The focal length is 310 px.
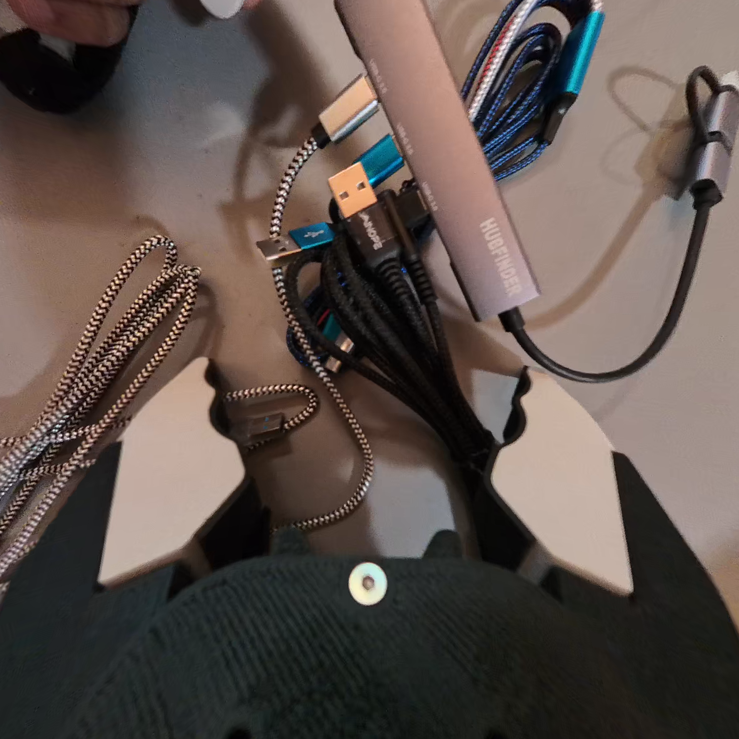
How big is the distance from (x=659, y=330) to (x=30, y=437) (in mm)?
266

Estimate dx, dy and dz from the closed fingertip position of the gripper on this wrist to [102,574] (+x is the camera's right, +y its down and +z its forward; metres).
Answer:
(-0.047, 0.043, -0.091)

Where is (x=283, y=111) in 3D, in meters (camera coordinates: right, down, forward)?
(-0.039, -0.117, 0.141)

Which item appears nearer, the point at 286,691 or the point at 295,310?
the point at 286,691

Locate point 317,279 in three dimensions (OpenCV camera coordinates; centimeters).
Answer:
(-2.3, -4.0, 13.8)

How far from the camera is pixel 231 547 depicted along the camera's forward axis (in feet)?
0.225

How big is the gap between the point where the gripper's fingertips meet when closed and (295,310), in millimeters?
46

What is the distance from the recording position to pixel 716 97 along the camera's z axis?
138mm

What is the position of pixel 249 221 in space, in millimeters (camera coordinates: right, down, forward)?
(-54, -67, 139)

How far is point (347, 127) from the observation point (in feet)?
0.318

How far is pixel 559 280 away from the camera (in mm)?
140

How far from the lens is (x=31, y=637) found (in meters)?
0.047

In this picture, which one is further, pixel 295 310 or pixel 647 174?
pixel 647 174

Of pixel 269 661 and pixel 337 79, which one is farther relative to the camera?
pixel 337 79

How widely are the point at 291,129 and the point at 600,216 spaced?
0.146m

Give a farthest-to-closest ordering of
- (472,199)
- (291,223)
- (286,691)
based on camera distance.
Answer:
(291,223) → (472,199) → (286,691)

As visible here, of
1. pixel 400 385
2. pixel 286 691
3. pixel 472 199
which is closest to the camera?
pixel 286 691

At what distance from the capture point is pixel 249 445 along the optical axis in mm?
135

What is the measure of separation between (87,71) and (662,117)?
0.824 feet

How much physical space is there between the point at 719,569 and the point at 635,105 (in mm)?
211

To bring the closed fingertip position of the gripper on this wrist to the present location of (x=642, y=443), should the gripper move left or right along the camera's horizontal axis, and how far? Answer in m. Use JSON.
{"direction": "right", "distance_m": 0.121}

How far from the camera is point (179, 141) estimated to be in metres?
0.140

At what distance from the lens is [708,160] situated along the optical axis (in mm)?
132

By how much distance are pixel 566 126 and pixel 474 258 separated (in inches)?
4.22

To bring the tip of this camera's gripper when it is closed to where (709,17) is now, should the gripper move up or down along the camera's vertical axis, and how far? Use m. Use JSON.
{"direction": "up", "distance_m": 0.155}

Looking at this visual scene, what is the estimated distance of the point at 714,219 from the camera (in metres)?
0.141

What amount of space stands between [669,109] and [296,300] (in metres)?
0.192
